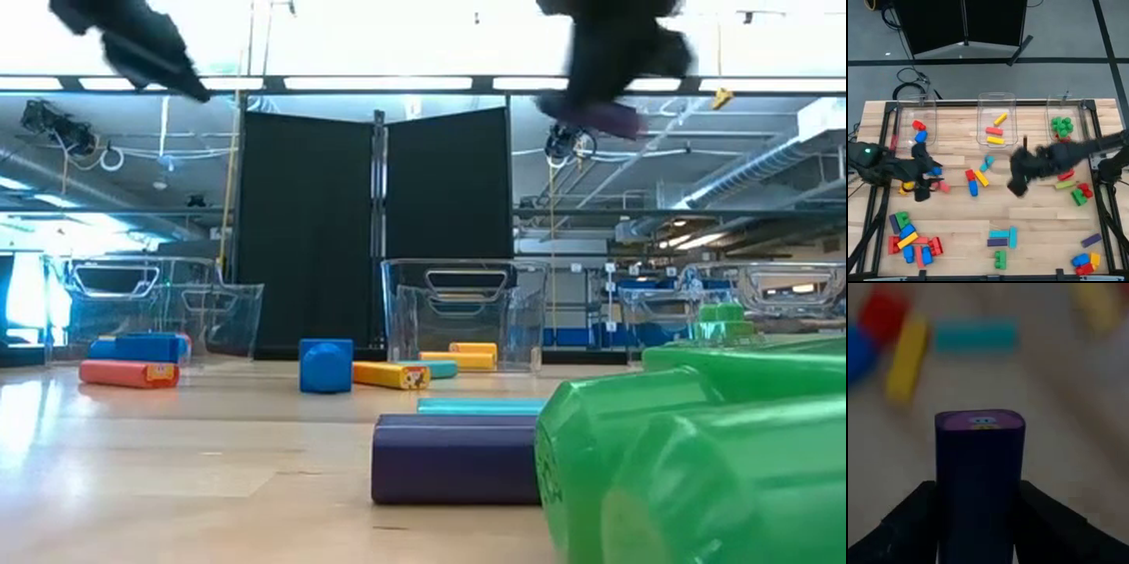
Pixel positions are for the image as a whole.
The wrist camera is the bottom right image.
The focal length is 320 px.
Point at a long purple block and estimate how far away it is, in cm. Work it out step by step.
Position in the image: (978, 487)
Edge pixels: (941, 512), (1013, 512)
Apparent size = 1013 − 941 = 72 px
Actual size ≈ 2.1 cm
Depth = focal length × actual size / apparent size = 320 × 2.1 / 72 = 9.3 cm
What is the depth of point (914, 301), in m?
0.315
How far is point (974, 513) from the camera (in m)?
0.093
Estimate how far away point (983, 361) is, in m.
0.304
